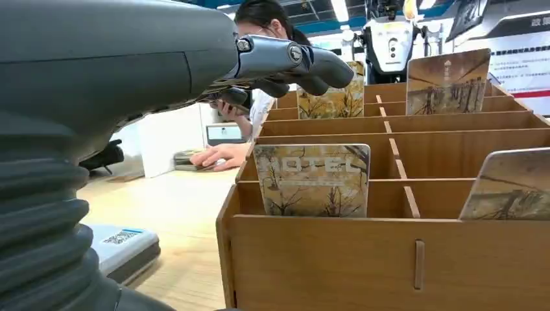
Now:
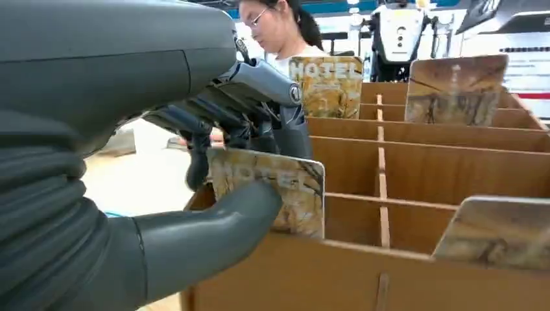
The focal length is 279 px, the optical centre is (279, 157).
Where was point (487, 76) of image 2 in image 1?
[475, 68]
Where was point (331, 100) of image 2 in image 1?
[337, 101]
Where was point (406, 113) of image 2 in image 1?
[407, 107]
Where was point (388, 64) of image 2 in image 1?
[384, 74]
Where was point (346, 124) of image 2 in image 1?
[354, 121]
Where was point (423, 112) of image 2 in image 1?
[422, 105]
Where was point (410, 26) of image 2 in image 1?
[401, 37]
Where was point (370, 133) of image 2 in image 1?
[377, 128]
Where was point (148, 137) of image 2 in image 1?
[158, 159]
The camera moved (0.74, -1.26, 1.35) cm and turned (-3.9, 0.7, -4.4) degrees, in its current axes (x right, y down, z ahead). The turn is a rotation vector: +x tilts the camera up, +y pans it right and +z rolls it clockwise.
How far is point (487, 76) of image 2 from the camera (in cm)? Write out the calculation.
In image 1: (475, 68)
Lens distortion: small
Without the rotation = (475, 68) rotated by (3.9, -0.7, 4.4) degrees = (481, 63)
Disparity in y = 63 - 76 = -13 px
Pixels from centre = 63 - 157 = -94 px
Depth = (focal length * move down - pixels from centre * move ahead) / disparity = (279 * (-1.26) - (-94) * 1.35) / (-13) = (-351.54 - (-126.9)) / (-13) = -224.64 / (-13) = 17.3 cm
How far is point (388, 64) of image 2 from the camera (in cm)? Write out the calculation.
In image 1: (384, 74)
Lens distortion: small
Without the rotation = (384, 74) rotated by (3.9, -0.7, 4.4) degrees = (389, 62)
Disparity in y = 62 - 64 = -2 px, too small to triangulate
Estimated depth: about 197.8 cm
